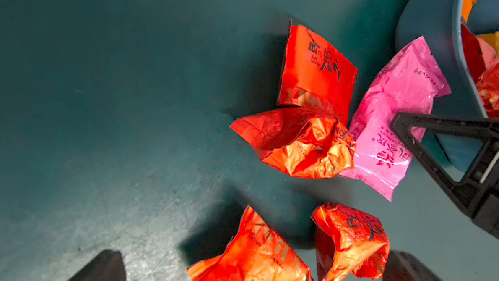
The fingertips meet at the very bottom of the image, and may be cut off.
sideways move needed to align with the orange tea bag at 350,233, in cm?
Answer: Right 6.5 cm
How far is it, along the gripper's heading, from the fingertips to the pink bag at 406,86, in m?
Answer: 0.144 m
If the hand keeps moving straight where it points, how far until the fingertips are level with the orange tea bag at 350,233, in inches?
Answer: 3.0 in
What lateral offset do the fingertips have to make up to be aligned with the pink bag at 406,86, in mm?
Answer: Right 118 mm
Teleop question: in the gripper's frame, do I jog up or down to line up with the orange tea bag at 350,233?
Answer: Down
